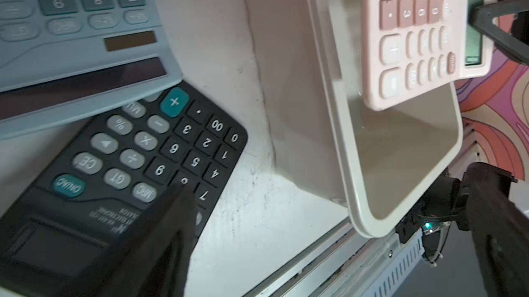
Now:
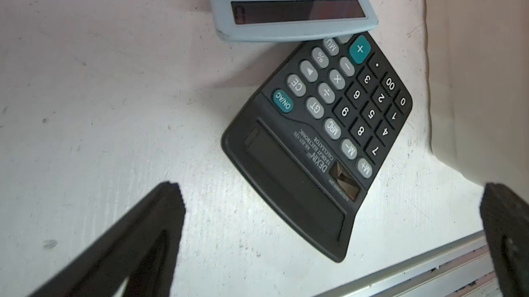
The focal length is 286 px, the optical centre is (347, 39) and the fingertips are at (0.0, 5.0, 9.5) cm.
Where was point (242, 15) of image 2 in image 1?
out of view
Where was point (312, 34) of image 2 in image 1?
[96, 109]
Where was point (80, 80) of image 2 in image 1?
out of view
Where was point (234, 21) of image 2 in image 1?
out of view
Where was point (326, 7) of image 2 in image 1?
[116, 75]
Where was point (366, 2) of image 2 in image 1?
[169, 58]
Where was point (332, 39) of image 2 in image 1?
[134, 102]
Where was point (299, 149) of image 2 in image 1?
[98, 227]
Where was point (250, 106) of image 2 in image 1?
[16, 207]
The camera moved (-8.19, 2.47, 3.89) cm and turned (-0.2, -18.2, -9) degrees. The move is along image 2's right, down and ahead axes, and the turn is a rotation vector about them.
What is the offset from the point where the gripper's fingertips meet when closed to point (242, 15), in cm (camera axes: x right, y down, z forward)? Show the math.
Same point in image 1: out of view, so can't triangulate
Depth ≈ 17.9 cm
Right of the camera = (x − centre x) × depth / focal length = (242 − 347) × 17.9 / 286 = -6.6 cm
Down from the camera = (y − centre y) × depth / focal length = (15 − 39) × 17.9 / 286 = -1.5 cm
From the fingertips = (right, down, depth) − fingertips = (-6.6, -1.5, 17.9) − (0.0, 5.0, 9.5) = (-6.6, -6.5, 8.4) cm
Would the fingertips close on that exact spot? no
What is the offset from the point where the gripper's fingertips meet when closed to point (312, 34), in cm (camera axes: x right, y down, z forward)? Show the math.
Same point in image 1: (96, 109)
Lens distortion: small
Corrected for the turn = (96, 109) rotated by (0.2, 18.2, 9) degrees = (219, 69)
Parallax in x = 219 − 312 = -93 px
Pixels from centre = 219 − 347 = -128 px
Depth = (focal length × move right − pixels from centre × move ahead) / parallax = (286 × (-8.19) − (-128) × 3.89) / (-93) = (-2342.34 − (-497.92)) / (-93) = -1844.42 / (-93) = 19.8 cm
Right of the camera = (x − centre x) × depth / focal length = (312 − 347) × 19.8 / 286 = -2.4 cm
Down from the camera = (y − centre y) × depth / focal length = (34 − 39) × 19.8 / 286 = -0.3 cm
From the fingertips = (right, down, depth) − fingertips = (-2.4, -0.3, 19.8) − (0.0, 5.0, 9.5) = (-2.4, -5.3, 10.3) cm
Would the fingertips close on that exact spot? no
